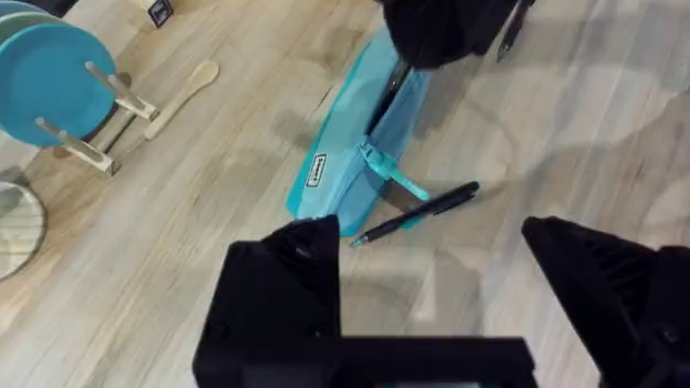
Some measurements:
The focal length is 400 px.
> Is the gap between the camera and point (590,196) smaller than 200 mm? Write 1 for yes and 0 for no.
0
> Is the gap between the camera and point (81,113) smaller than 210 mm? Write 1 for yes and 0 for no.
0
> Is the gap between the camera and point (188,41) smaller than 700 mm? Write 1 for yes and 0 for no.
1
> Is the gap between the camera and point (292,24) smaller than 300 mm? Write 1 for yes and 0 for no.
0
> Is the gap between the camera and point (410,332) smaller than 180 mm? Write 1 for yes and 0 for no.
0
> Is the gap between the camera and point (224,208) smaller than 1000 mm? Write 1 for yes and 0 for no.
1
